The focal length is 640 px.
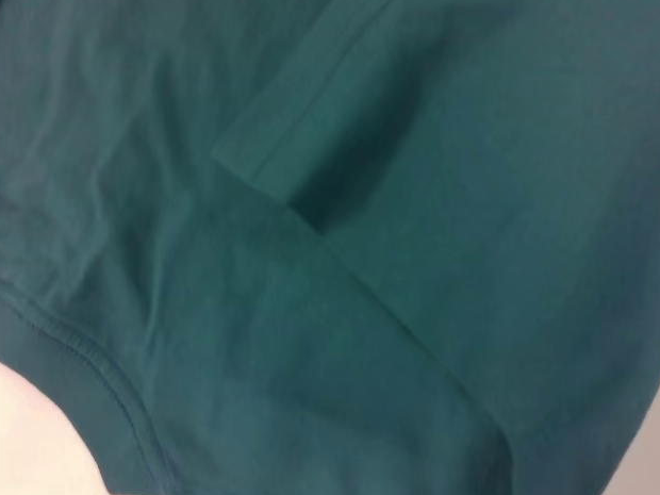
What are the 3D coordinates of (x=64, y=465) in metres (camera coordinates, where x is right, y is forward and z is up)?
(-0.100, 0.245, -0.082)

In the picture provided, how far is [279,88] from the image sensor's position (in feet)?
0.791

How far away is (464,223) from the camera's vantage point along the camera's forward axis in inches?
8.53

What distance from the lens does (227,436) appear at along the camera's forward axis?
0.225m

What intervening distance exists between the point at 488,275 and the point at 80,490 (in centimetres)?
16.8

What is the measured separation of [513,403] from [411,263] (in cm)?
5.6

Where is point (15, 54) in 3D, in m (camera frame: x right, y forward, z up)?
(-0.136, 0.283, 0.083)

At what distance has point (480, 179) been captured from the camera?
217 mm

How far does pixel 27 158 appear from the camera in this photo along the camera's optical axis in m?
0.272

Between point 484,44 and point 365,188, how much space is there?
0.063m

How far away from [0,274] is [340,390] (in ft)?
0.499

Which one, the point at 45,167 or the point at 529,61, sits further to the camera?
the point at 45,167

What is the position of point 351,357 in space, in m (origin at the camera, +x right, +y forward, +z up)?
(0.008, 0.222, -0.038)

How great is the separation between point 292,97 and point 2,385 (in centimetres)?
16.1

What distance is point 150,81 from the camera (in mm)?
259

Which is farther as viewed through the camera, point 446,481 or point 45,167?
point 45,167

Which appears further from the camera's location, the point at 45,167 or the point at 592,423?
the point at 45,167

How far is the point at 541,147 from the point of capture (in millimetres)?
211

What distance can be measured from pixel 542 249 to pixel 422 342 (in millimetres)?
49

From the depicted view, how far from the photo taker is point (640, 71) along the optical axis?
0.204 metres

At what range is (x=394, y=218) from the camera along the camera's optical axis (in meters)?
0.224
